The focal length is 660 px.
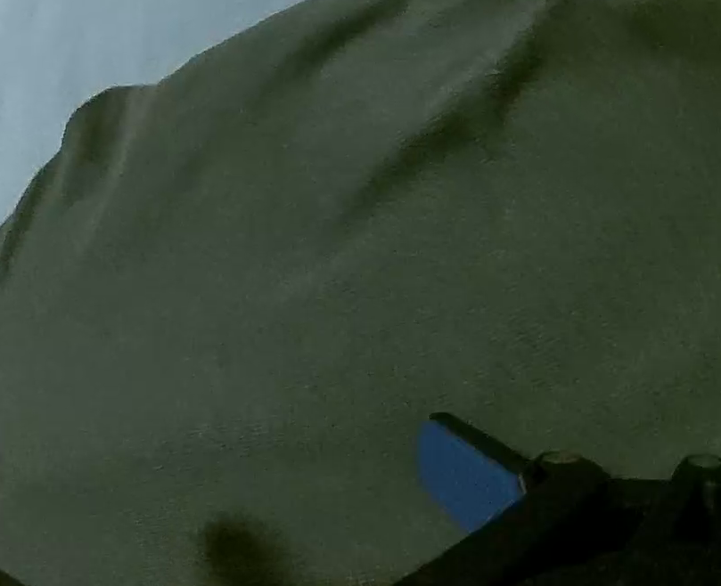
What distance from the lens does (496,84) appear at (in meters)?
0.161

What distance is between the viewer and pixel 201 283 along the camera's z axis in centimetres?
20.3

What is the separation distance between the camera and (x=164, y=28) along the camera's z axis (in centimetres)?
28.9

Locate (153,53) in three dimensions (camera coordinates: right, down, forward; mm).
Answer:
(-94, -112, 286)

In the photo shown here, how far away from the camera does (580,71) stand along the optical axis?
0.148 metres

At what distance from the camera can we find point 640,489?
0.094 meters

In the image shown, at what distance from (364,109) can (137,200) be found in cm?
9.6

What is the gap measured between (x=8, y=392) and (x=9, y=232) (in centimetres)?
8.0

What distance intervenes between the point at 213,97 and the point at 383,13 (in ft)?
0.224

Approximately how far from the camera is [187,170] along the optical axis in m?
0.220

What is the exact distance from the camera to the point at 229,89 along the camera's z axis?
0.216m

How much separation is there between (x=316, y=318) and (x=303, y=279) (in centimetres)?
1.3

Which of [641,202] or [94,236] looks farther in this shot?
[94,236]

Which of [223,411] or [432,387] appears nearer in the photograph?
[432,387]

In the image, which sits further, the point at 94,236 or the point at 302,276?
the point at 94,236

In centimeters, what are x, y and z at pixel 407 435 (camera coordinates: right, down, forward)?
(1.2, 3.3, 15.2)

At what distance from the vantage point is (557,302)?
0.141 meters

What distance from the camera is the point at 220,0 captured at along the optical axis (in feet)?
0.892

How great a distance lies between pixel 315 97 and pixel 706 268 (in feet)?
0.410

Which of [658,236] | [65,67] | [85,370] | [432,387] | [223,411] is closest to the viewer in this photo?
[658,236]

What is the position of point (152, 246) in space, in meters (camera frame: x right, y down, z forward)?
(-0.071, -0.016, 0.221)

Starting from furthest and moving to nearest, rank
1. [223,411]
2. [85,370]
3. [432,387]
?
[85,370] > [223,411] > [432,387]

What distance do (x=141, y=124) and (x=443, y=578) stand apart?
0.219 meters
